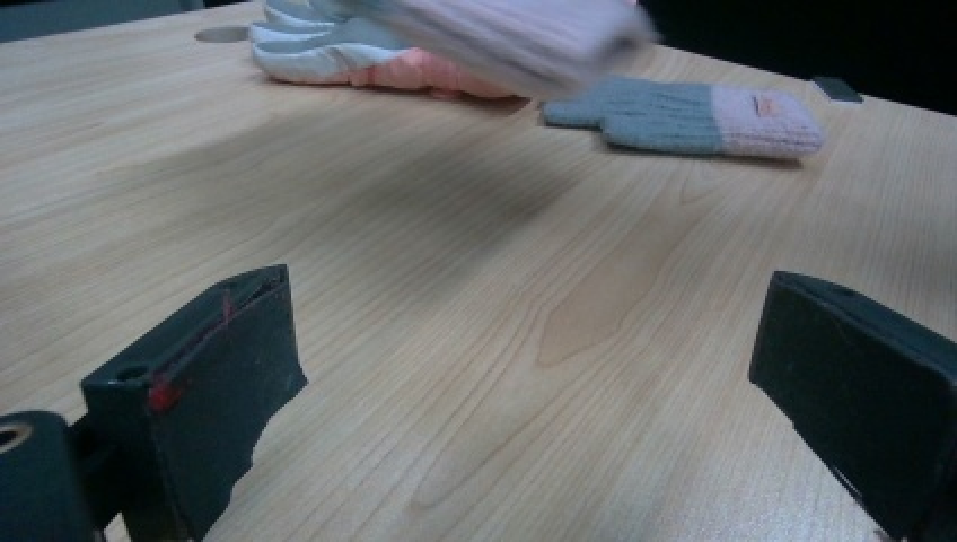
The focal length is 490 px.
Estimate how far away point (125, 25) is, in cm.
41.3
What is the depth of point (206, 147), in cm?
25.8
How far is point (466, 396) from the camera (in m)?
0.149
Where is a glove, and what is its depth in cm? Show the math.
Pixel: (666, 118)
Edges: (545, 106), (819, 130)
Span in the image = sqrt((819 - 545)^2 + (130 - 106)^2) = 275 px
Physical span ≈ 15.2 cm
Distance from the camera = focal length * physical span / span in the image = 490 * 15.2 / 275 = 27.1 cm
